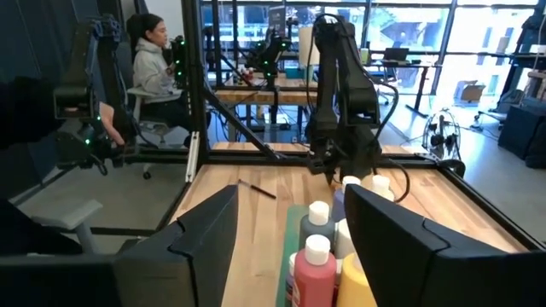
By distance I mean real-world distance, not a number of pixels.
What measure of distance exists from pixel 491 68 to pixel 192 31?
5.002 m

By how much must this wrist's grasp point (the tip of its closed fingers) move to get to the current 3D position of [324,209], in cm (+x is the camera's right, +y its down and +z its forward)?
(6.1, 6.0, 26.6)

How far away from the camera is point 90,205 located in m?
0.740

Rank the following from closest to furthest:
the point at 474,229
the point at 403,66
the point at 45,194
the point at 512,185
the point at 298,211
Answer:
the point at 298,211, the point at 474,229, the point at 45,194, the point at 512,185, the point at 403,66

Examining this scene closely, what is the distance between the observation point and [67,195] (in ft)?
7.131

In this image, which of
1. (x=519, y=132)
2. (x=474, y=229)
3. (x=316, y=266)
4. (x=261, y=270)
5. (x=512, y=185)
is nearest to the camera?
(x=316, y=266)

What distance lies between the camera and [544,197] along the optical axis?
2259 millimetres

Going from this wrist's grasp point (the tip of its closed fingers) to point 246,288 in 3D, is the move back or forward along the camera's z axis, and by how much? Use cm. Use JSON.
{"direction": "forward", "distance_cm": 33.9}

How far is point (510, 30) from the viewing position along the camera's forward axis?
381.0cm

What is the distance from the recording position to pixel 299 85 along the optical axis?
2032 millimetres

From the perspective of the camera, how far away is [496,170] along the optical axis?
105.53 inches

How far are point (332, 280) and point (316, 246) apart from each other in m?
0.046

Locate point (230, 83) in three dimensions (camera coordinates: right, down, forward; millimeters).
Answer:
(-302, -499, 2043)

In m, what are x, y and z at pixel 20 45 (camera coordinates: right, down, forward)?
(-1.940, -0.812, 2.119)

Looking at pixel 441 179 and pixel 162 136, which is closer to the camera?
pixel 441 179

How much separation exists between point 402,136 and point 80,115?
11.615 feet

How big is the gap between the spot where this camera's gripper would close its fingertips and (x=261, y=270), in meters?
0.419

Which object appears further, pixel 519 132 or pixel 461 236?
pixel 519 132

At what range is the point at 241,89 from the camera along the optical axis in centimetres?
191.7

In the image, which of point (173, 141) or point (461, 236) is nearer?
point (461, 236)

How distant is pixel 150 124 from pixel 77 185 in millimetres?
831

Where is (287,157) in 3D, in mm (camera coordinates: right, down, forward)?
(50, 19, 861)

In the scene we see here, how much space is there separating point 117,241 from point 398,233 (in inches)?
78.05

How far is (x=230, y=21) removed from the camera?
2.595 meters

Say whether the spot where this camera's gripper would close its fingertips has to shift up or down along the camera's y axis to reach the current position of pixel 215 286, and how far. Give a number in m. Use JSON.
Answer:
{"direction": "down", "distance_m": 0.019}

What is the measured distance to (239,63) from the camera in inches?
96.12

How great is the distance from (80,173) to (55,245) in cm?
206.3
